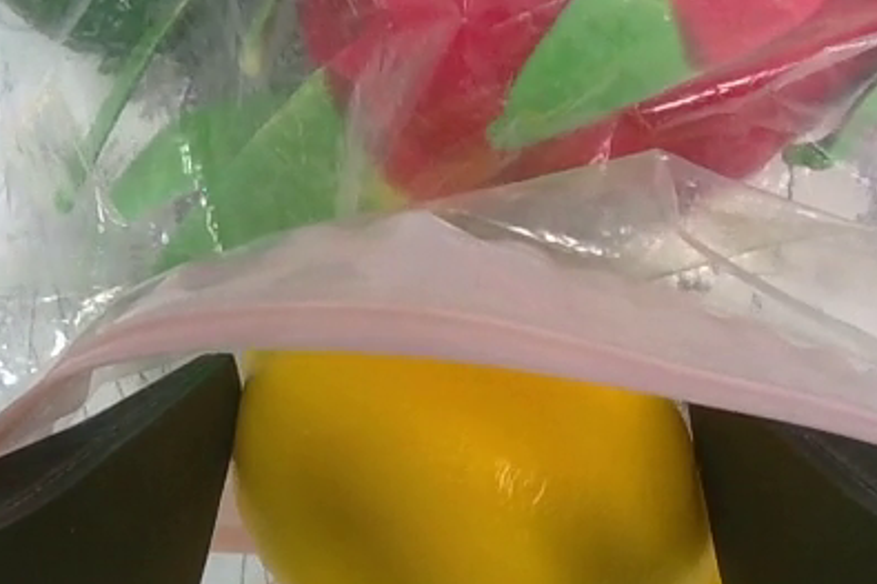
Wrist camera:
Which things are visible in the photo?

A yellow lemon-like object, a clear plastic bag, red and green items, and two dark gripper fingers.

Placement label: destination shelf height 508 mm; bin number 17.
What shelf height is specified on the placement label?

The specified shelf height is 508 mm.

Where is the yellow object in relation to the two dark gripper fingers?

Between the two gripper fingers.

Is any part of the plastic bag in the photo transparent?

Yes, part of the plastic bag is transparent.

